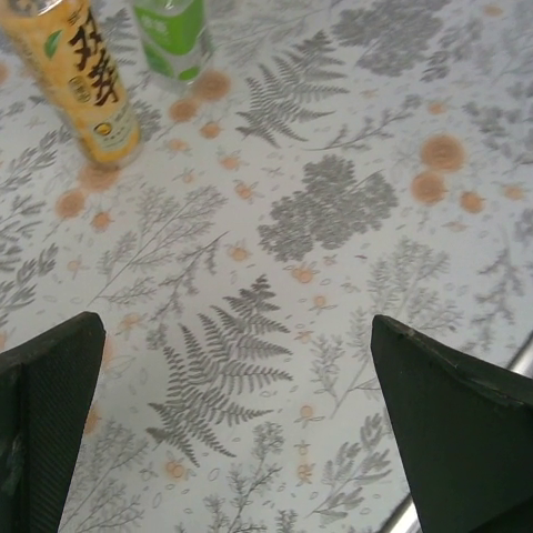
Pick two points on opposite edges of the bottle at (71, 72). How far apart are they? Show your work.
Real span ≈ 5.6 cm
Edge pixels: (43, 91), (105, 50)
Span in pixels = √((105 - 43)² + (91 - 50)²) = 74 px
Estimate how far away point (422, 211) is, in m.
0.38
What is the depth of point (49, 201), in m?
0.42
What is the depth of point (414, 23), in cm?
46.2
